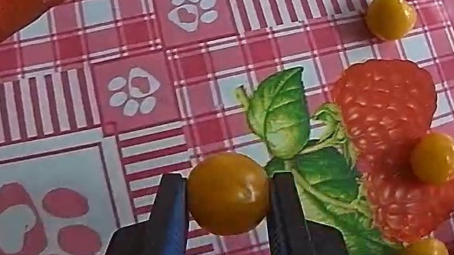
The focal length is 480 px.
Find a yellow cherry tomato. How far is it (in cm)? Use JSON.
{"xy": [227, 194], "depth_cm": 11.3}
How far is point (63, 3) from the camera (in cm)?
18.8
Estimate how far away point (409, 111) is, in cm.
18.8
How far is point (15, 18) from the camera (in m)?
0.183
